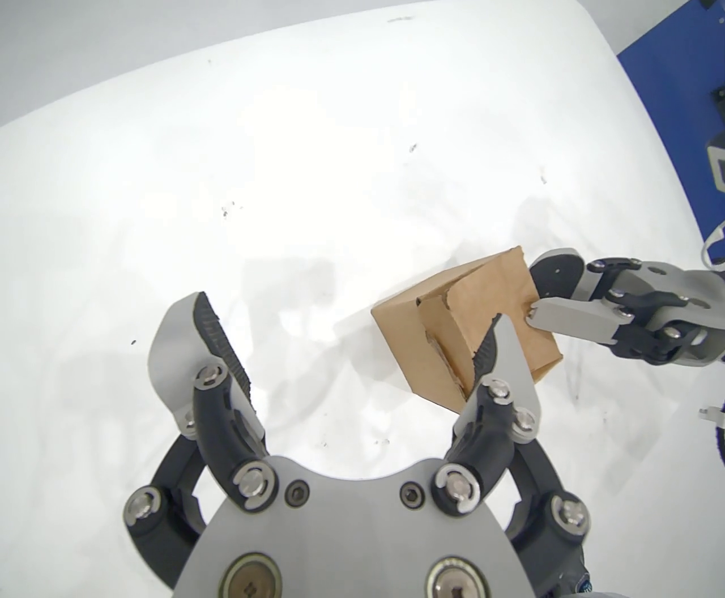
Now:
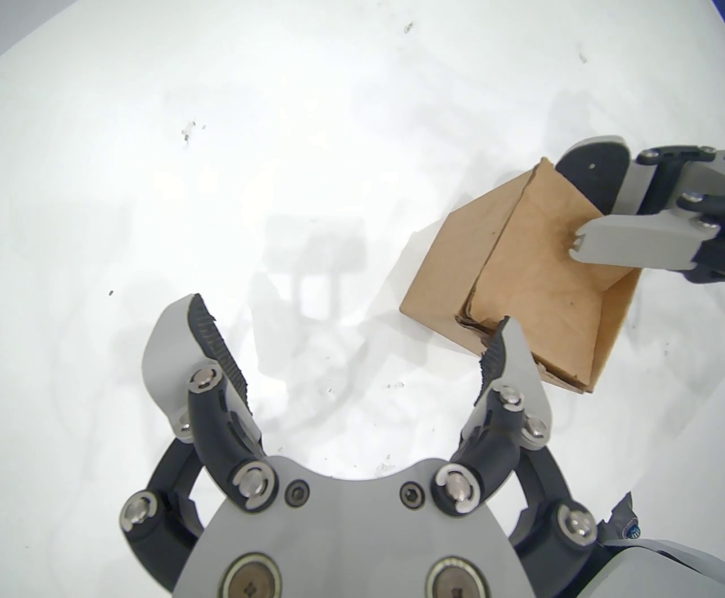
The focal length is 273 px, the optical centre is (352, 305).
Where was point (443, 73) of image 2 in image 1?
[437, 177]
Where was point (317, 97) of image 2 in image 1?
[336, 184]
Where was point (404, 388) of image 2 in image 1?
[387, 439]
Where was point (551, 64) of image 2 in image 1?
[521, 176]
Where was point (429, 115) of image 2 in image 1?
[424, 210]
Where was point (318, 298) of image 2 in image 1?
[320, 354]
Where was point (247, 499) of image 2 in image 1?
on the gripper
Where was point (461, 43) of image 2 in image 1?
[453, 155]
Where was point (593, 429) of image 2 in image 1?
hidden
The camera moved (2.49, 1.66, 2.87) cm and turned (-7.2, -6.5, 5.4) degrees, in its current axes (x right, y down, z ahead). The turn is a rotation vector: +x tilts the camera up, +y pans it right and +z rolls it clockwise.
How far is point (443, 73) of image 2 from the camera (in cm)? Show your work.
Same point in image 1: (437, 177)
Lens distortion: too large to triangulate
Estimated depth ≈ 19.3 cm
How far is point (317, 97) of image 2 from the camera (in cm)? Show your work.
Same point in image 1: (336, 184)
Lens distortion: too large to triangulate
Estimated depth ≈ 18.1 cm
